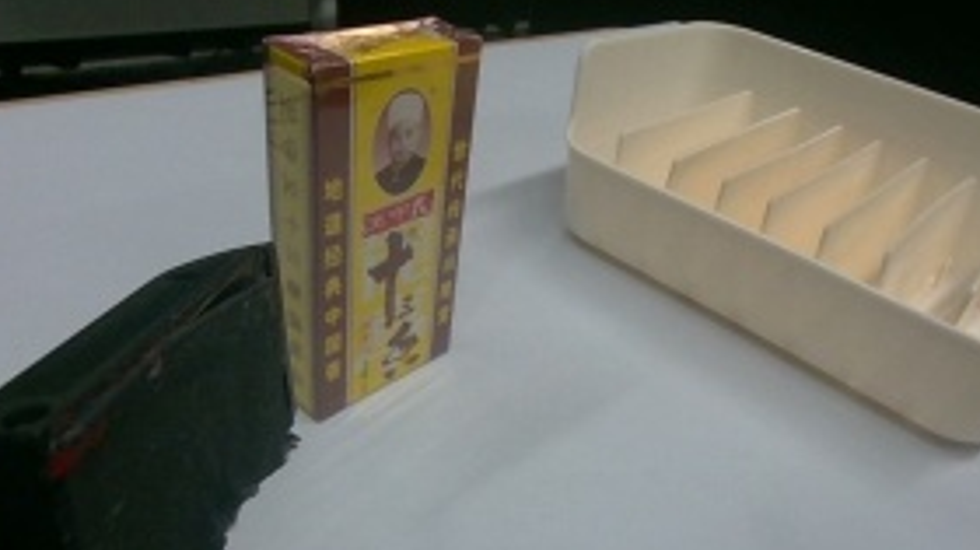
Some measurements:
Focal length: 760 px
Find the true width of the yellow box at column 369, row 211. (Unit: inches) Leave out the unit.

2.4

At what distance from the camera does the tray at column 789, row 282 appear? (Unit: inches) Leave out the unit.

11.7

